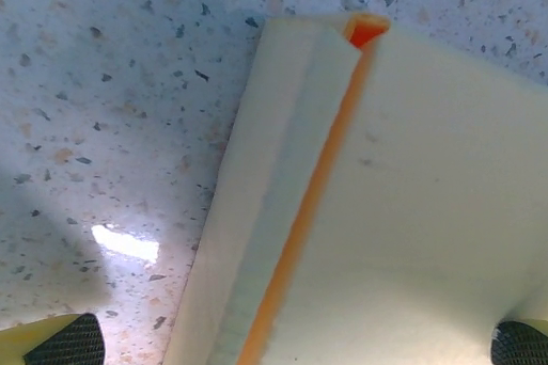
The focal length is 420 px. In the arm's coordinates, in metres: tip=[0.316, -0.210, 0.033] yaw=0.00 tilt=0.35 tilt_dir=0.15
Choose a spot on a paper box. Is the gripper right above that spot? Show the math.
Paper box: at (380, 292)
Where the gripper would land: (300, 337)
Offset right in the picture ≈ 0.010 m
Offset up in the picture ≈ 0.021 m
Picture right, in the arm's axes = (cos(yaw), sin(yaw)) = (cos(0.00), sin(0.00)) = (1.000, 0.000)
Picture up, in the arm's axes = (-sin(yaw), cos(yaw)) = (0.000, 1.000)
Move = offset right · picture right + offset up · picture up = 0.010 · (1.000, 0.000) + 0.021 · (0.000, 1.000) = (0.010, 0.021) m
Goal = tip + move = (0.316, -0.210) + (0.010, 0.021) = (0.326, -0.189) m
Length of the move = √(0.010² + 0.021²) = 0.023 m
Lined up (within 0.02 m)? 0.023 ≥ 0.02, so no
